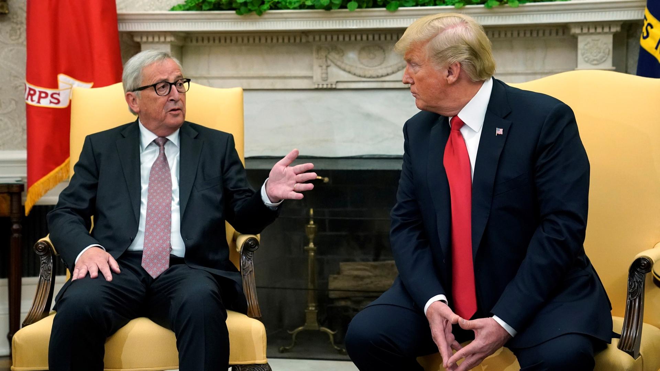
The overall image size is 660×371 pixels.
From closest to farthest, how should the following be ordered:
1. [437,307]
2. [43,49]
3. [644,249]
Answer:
[437,307], [644,249], [43,49]

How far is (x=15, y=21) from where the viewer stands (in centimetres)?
348

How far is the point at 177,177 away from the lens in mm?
2293

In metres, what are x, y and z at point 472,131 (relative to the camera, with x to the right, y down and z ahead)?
(0.40, -0.15, 1.86)

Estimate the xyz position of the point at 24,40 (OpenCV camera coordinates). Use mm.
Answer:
(-1603, -761, 3488)

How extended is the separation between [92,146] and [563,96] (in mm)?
1634

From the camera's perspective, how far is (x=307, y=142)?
3.69 m

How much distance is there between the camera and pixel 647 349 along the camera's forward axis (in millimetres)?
1736

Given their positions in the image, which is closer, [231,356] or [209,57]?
[231,356]

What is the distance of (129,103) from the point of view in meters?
2.38

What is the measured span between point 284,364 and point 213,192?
3.92ft

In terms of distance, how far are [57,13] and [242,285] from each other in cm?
182

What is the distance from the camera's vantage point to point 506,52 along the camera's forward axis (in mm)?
3479

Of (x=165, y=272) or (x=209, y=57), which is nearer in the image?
(x=165, y=272)

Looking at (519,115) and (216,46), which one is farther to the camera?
(216,46)

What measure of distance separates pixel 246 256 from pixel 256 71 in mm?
1708

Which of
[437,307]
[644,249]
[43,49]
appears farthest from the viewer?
[43,49]

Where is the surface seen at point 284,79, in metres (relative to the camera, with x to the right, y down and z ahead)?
(-0.25, -0.58, 3.65)

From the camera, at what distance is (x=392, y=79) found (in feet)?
11.7

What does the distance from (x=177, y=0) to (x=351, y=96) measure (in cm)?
107

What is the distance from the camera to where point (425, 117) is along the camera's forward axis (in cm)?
200

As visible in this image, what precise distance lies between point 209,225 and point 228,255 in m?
0.14

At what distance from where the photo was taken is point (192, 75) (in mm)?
3707
